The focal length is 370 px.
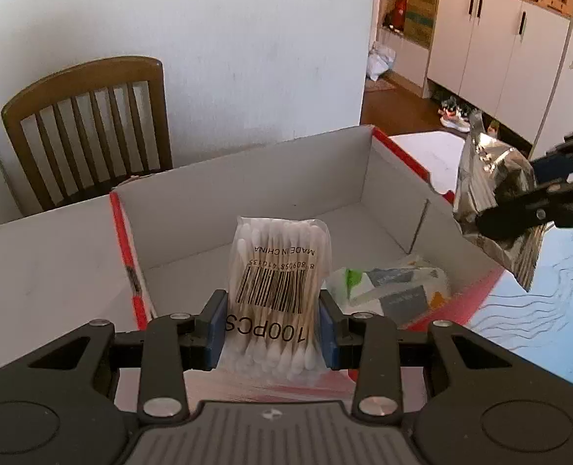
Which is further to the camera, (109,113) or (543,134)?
(543,134)

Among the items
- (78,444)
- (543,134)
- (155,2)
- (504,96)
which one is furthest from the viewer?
(504,96)

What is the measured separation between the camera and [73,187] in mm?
948

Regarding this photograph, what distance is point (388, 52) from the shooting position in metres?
2.647

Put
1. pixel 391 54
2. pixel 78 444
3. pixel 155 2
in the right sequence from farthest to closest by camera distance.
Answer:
pixel 391 54
pixel 155 2
pixel 78 444

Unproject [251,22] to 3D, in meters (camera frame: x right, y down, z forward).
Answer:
(-0.098, -0.621, 0.958)

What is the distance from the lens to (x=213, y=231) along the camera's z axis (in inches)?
14.76

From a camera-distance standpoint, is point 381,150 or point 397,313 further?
point 381,150

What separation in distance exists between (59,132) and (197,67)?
444mm

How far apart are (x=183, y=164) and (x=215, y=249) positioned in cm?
86.5

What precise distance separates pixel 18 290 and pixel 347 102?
1.252 m

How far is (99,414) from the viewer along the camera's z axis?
0.178ft

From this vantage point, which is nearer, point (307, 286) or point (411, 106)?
point (307, 286)

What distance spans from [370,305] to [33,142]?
0.948m

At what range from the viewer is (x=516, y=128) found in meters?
1.871

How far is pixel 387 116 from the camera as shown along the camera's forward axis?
2309mm

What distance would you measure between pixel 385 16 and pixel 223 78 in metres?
2.213

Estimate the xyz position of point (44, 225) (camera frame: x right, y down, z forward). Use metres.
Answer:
(-0.314, -0.005, 0.404)

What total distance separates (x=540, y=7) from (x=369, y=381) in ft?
7.490

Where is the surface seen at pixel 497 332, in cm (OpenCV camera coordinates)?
(21.8, 10.5, 32.6)

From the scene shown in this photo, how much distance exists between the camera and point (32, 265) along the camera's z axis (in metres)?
0.357

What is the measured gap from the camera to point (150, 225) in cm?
33.2

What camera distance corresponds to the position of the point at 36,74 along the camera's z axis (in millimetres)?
764
